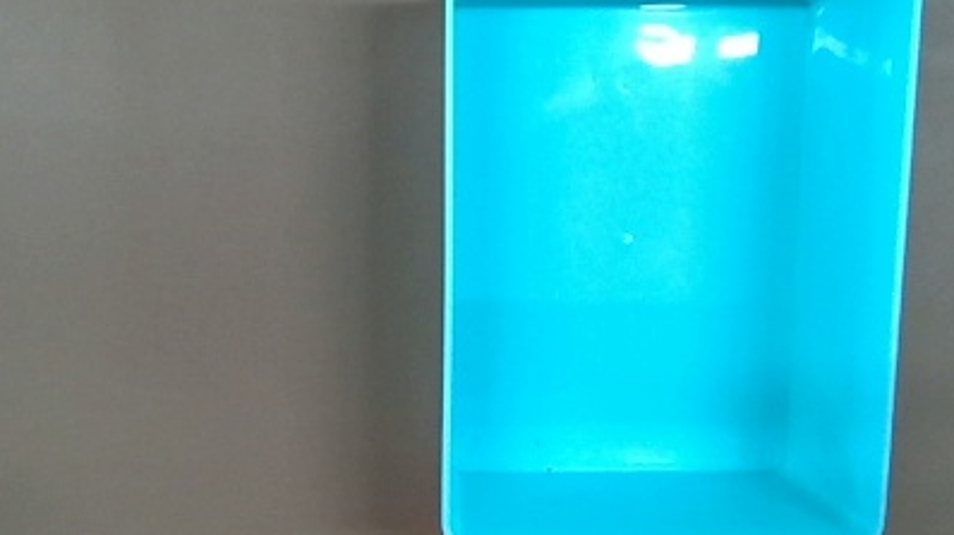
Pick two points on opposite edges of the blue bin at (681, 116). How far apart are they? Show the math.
Real size ≈ 25.2 cm
Edge pixels: (446, 241), (902, 245)
Size in the image = √((902 - 446)² + (245 - 241)²) = 456 px
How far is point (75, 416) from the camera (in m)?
0.604
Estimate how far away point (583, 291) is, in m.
0.588
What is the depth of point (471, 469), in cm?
60.4
